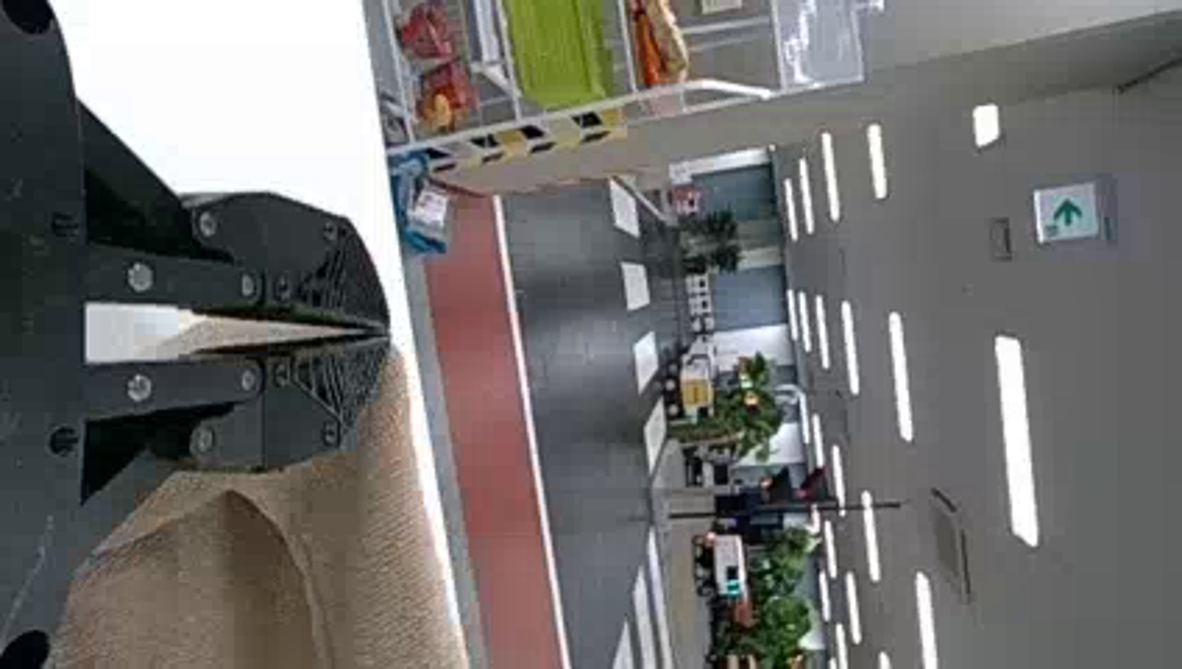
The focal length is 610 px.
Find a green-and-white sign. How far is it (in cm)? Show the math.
Position in the image: (1069, 218)
Opposite edges: (1065, 188), (1071, 238)
Size in pixels = sqrt((1071 - 1065)^2 + (238 - 188)^2) = 50 px
Physical size ≈ 21.5 cm
Depth = focal length * physical size / size in pixels = 610 * 21.5 / 50 = 262.3 cm
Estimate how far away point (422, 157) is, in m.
1.499
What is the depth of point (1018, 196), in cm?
330.9
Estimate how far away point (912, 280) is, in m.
5.342
